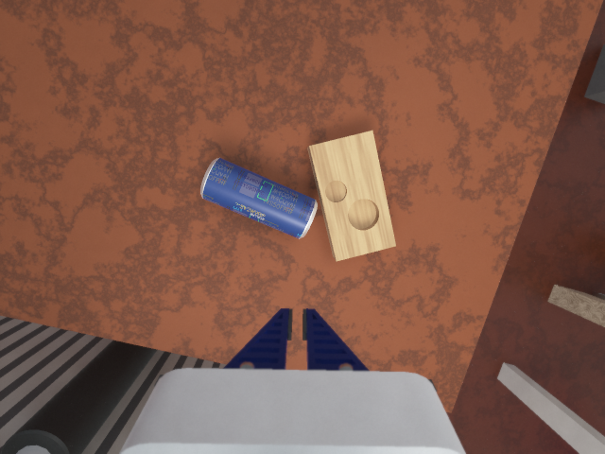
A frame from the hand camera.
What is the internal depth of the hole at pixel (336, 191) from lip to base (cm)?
0.7
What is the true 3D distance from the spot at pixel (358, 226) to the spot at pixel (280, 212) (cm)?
11.1
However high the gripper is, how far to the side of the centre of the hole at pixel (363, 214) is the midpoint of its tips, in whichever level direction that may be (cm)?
9.9
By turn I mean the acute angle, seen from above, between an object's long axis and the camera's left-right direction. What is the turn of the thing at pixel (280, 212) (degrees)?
24
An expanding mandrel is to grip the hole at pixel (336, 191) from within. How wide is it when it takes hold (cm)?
2.7
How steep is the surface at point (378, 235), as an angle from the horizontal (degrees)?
0
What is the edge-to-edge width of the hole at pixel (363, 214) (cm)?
4.0
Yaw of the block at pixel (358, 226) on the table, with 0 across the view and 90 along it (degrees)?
76
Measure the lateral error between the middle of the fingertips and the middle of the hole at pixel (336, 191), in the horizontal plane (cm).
8.1
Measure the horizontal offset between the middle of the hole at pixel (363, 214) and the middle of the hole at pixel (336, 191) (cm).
4.6
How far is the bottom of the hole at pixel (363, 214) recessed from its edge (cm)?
1.3
